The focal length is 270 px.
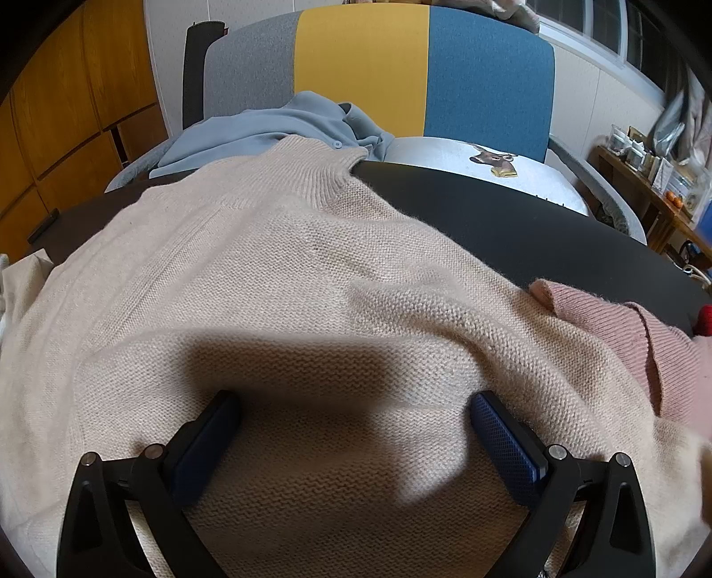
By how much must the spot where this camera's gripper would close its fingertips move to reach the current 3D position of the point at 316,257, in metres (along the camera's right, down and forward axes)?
(-0.022, -0.065, 0.012)

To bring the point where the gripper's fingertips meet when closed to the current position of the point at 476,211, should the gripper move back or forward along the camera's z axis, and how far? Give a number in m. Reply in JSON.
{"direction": "forward", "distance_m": 0.081}

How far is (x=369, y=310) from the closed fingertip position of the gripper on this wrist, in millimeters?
39

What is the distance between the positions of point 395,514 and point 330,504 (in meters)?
0.022

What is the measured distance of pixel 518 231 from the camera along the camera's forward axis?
0.639 ft

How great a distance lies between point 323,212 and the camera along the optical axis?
0.551 feet

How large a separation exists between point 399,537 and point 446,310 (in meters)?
0.088

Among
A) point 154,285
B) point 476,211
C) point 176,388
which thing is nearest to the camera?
point 176,388

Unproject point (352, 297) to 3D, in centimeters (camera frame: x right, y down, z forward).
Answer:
(-0.2, -0.6, 12.5)

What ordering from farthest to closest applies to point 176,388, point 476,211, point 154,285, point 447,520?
point 476,211 > point 154,285 > point 176,388 > point 447,520

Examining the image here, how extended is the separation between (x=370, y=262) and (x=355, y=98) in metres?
0.725

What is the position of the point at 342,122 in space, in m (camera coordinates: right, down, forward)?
(-0.033, -0.460, 0.553)

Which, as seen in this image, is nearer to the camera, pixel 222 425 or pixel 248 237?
pixel 222 425

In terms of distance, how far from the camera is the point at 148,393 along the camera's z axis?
87 mm

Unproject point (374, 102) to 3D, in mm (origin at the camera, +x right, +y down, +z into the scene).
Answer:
(52, -574, 589)

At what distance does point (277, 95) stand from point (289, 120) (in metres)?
0.246

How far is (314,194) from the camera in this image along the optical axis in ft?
0.618

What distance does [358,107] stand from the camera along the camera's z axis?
607 millimetres

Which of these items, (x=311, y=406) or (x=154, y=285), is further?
(x=154, y=285)

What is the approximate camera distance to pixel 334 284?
0.132m

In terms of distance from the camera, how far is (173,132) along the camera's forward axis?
39.76 inches

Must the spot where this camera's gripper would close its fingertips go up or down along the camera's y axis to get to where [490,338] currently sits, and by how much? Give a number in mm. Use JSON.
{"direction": "up", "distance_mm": 26}

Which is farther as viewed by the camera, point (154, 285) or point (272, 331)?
point (154, 285)

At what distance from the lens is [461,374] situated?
0.097m

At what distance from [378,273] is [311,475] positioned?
96 millimetres

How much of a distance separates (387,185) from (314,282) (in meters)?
0.154

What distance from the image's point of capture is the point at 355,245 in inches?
5.73
